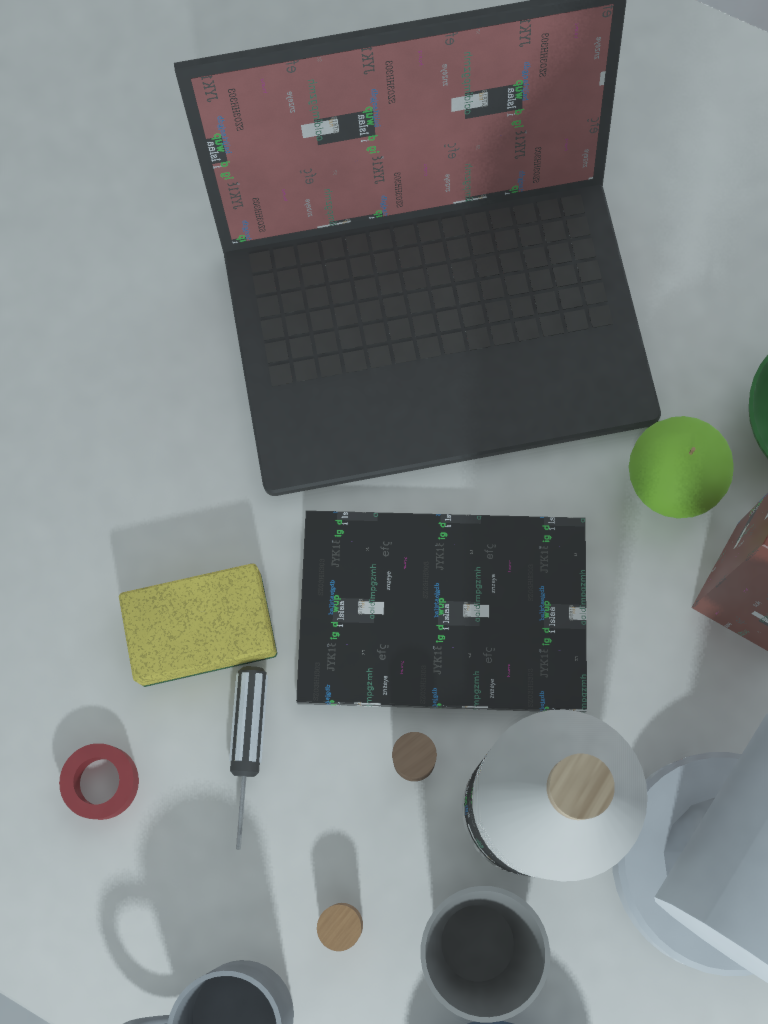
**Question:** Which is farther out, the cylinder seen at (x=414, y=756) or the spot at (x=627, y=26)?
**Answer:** Between the cylinder seen at (x=414, y=756) and the spot at (x=627, y=26), the one lying at greater depth is the spot at (x=627, y=26).

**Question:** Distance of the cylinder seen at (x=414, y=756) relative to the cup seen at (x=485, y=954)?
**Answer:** The actual distance between the cup seen at (x=485, y=954) and the cylinder seen at (x=414, y=756) is close to 145 mm.

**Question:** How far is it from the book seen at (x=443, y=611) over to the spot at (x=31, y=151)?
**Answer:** Straight-line distance, the book seen at (x=443, y=611) to the spot at (x=31, y=151): 502 mm.

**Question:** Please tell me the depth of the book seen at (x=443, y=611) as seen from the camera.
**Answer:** The distance between the lens and the book seen at (x=443, y=611) is 922 mm.

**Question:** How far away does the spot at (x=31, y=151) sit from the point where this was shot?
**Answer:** The distance from the camera to the spot at (x=31, y=151) is 1039 mm.

